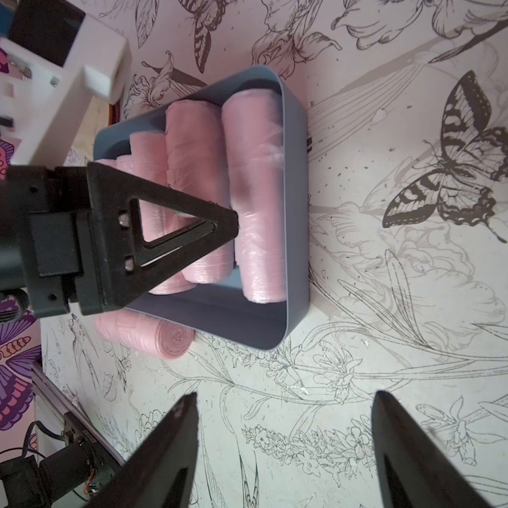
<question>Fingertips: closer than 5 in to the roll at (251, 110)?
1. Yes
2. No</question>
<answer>2</answer>
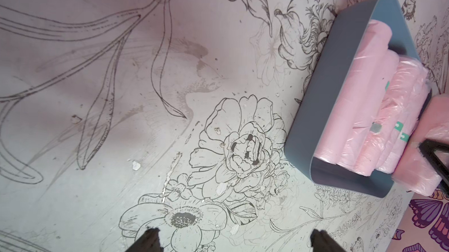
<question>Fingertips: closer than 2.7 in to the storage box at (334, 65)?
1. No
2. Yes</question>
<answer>1</answer>
